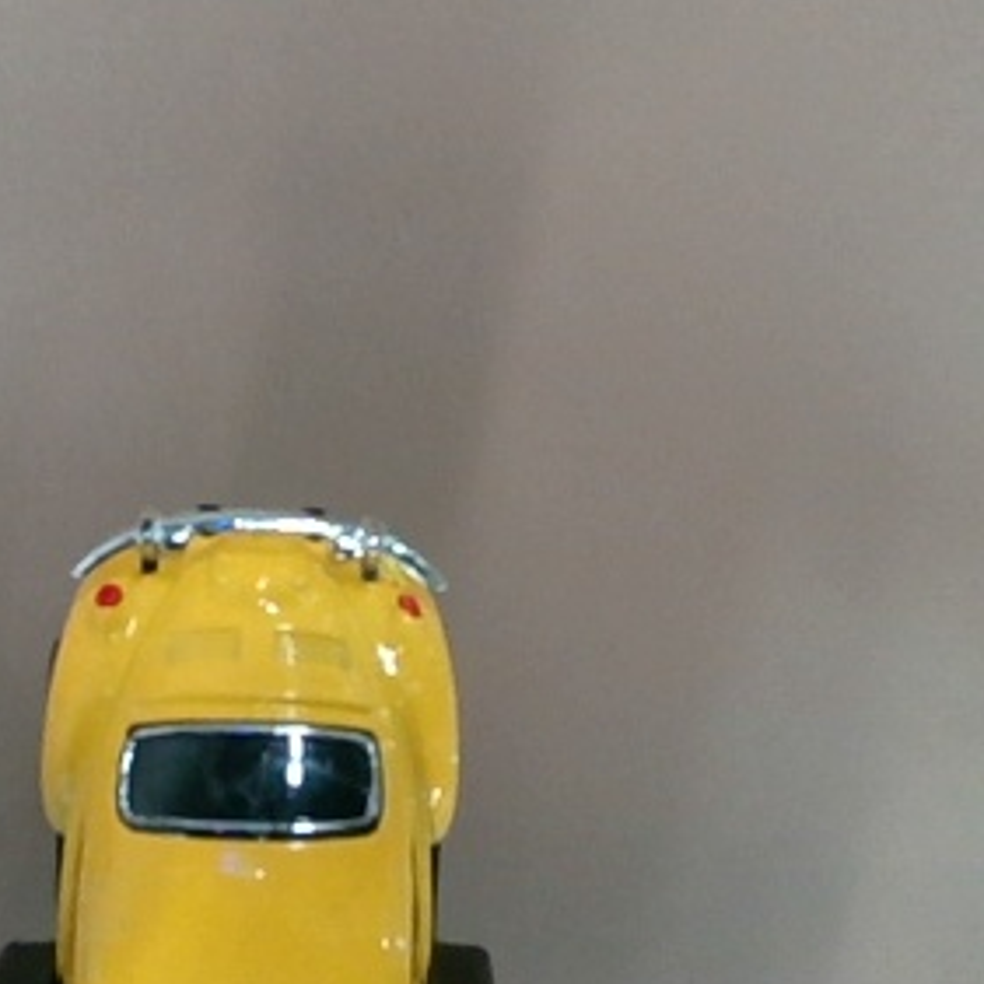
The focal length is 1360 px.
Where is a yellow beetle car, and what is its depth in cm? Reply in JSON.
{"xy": [250, 723], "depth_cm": 14.0}
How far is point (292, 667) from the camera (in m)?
0.145
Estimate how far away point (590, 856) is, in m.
0.311
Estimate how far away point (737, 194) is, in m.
0.307
